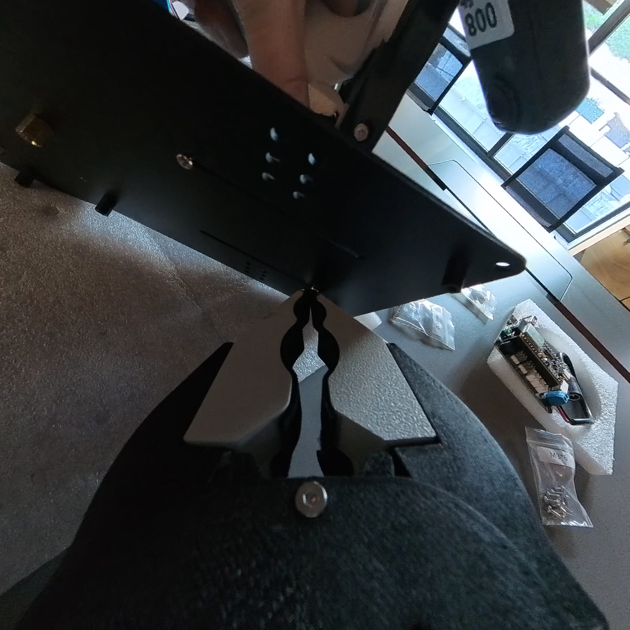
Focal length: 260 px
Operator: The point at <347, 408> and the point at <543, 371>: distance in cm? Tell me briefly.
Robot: ~22.8 centimetres
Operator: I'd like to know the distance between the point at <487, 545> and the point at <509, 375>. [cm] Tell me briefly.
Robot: Approximately 22.2 centimetres.
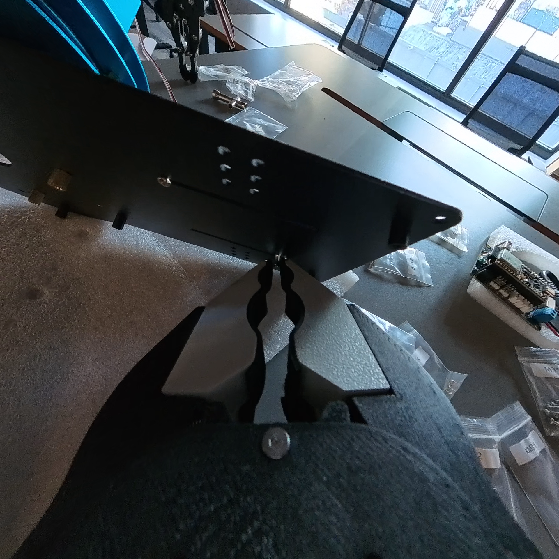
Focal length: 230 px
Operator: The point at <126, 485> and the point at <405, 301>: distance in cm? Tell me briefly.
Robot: ~21.0 centimetres
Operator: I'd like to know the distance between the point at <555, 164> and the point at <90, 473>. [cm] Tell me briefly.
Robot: Approximately 322.4 centimetres.
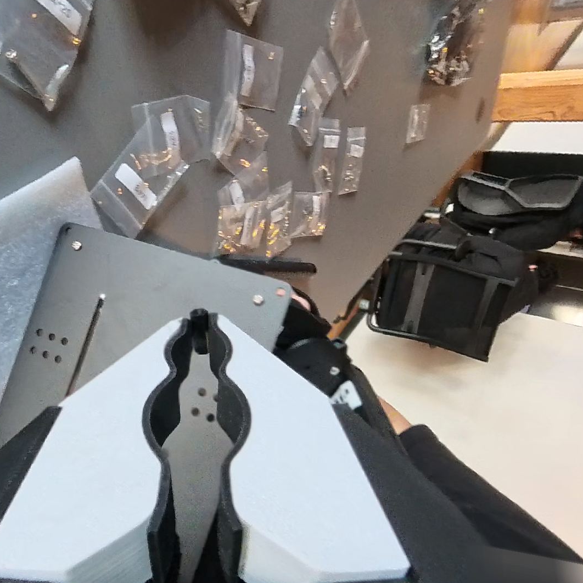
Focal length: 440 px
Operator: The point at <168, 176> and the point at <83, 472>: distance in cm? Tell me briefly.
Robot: ~24.7 centimetres
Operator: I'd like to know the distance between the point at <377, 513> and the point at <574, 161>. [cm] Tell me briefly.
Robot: Approximately 560.6 centimetres.
